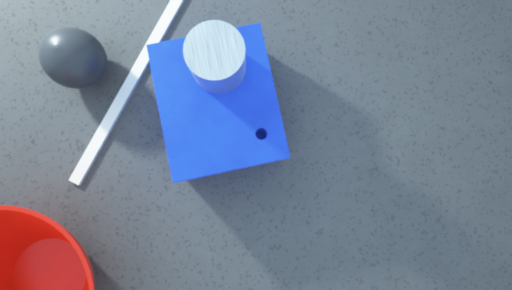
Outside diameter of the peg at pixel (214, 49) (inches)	2.1
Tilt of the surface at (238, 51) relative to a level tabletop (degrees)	0
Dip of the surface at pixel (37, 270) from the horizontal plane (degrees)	0
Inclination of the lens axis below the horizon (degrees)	85
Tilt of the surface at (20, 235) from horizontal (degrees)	59
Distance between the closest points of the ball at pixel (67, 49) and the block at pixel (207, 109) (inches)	2.3
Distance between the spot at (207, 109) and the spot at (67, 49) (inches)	6.2
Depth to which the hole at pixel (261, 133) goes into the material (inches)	0.7
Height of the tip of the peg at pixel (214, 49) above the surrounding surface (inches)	1.8
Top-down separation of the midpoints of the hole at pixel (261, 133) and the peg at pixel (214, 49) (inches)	3.2
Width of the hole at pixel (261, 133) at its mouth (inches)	0.5
